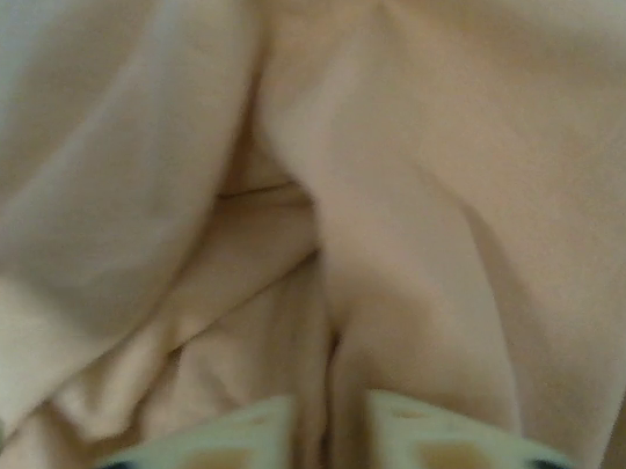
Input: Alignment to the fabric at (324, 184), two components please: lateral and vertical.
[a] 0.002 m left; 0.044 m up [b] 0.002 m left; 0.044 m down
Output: [a] 0.002 m left; 0.044 m up
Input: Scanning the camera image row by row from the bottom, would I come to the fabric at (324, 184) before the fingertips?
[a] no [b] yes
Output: [a] no
